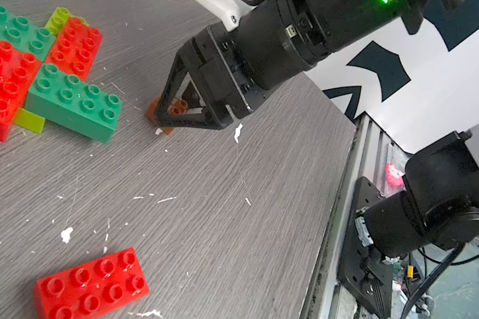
Between the loose red brick and the red-and-green cross, which is nearer the lens?
1) the loose red brick 2) the red-and-green cross
1)
Along whichever side is longest, how long is the loose red brick?
1) 64mm 2) 103mm 3) 40mm
1)
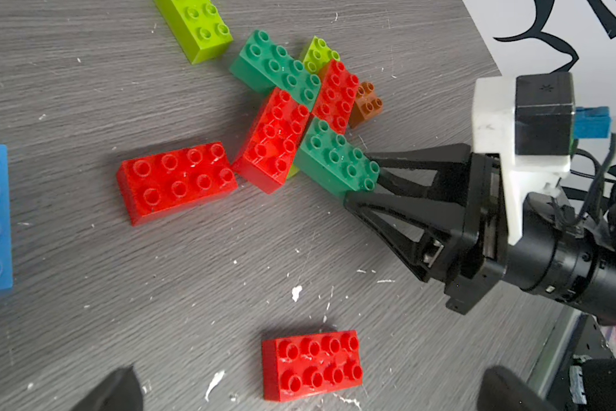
Between the loose red brick at x=312, y=365 and the lime brick at x=190, y=10, which is nearer the lens?
1) the loose red brick 2) the lime brick
1)
